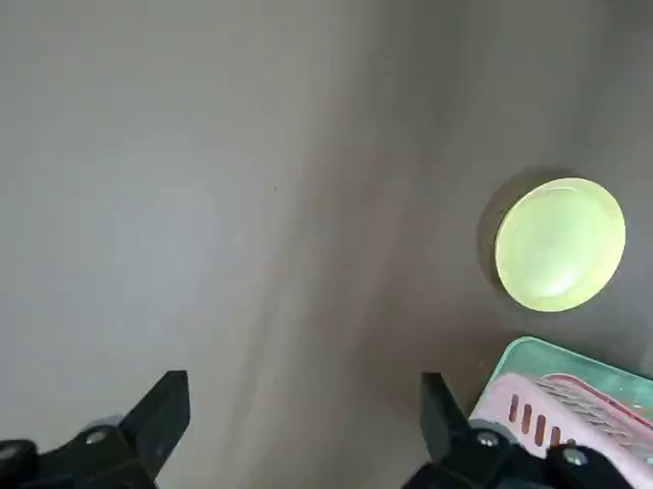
> Is the breadth of the yellow plate located at [561, 238] smaller than 20 inches?
yes
